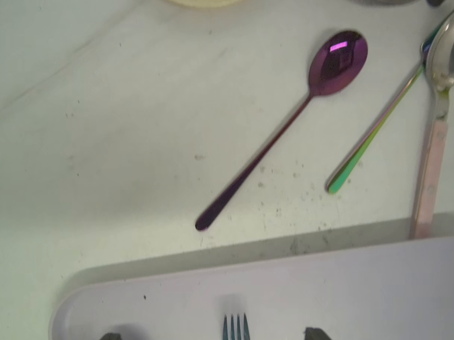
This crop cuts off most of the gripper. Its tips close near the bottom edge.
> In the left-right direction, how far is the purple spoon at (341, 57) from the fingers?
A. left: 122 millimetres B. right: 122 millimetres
B.
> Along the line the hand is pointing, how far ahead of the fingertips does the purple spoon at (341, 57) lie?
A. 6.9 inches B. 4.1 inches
A.
